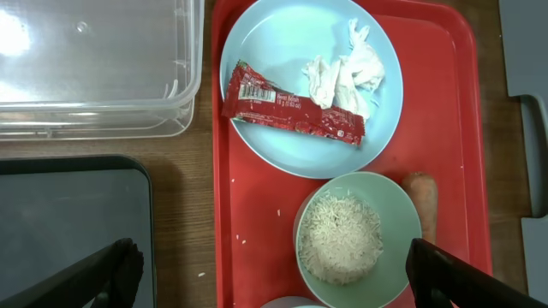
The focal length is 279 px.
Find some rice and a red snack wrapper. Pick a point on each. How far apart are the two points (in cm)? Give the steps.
Rice: at (341, 238), depth ≈ 26.2 cm
Red snack wrapper: at (291, 106), depth ≈ 24.6 cm
Difference in the image plane ≈ 13.1 cm
Depth difference = 26.2 − 24.6 = 1.6 cm
Straight-line distance = √(difference in the image plane² + depth difference²) = √(13.1² + 1.6²) = 13.2 cm
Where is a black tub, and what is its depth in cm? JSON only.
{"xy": [69, 215], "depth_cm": 22.7}
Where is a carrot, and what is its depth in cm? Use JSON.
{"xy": [421, 201], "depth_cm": 27.0}
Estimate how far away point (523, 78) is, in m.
0.330
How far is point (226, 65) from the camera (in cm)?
25.0
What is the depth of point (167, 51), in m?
0.253
